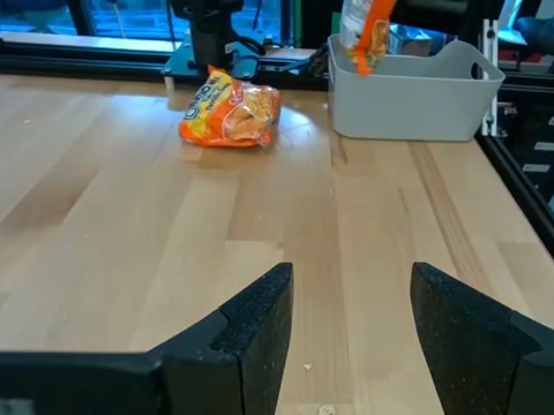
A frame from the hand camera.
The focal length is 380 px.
Query: Is the orange Maruchan noodle packet located at 232,115 more than 20 cm wide, edge to edge?
Result: No.
Query: Find the distance between the orange Maruchan noodle packet located at 232,115 and the camera. Use a full sentence.
Result: The camera sees the orange Maruchan noodle packet located at 232,115 at a depth of 40.1 cm.
